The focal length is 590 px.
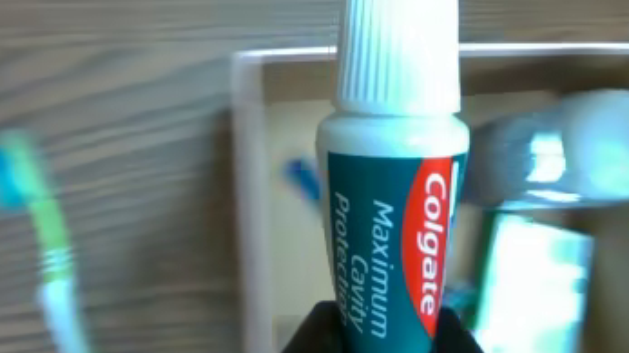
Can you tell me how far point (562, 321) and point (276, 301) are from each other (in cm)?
14.8

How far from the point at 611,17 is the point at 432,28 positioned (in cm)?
33.1

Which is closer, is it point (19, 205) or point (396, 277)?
point (396, 277)

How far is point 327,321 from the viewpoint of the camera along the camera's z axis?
8.8 centimetres

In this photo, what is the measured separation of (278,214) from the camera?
0.309 metres

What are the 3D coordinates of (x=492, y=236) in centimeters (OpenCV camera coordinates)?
(9.3, 3.1, 30.2)

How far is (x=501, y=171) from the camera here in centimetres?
22.8

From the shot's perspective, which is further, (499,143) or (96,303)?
(96,303)

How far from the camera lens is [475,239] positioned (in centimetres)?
32.2

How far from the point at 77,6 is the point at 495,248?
0.243 m

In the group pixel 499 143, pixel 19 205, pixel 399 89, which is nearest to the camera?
pixel 399 89

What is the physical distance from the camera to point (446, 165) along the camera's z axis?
0.075 m

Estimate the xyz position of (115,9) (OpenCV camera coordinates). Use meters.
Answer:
(-0.099, -0.084, 0.303)

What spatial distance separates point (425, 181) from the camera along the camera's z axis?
0.074 metres

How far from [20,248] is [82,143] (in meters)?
0.054

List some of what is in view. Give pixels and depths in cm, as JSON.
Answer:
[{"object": "toothpaste tube", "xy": [388, 219], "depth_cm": 7.5}]

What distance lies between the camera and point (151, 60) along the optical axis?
1.000 feet

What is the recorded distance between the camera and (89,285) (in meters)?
0.296
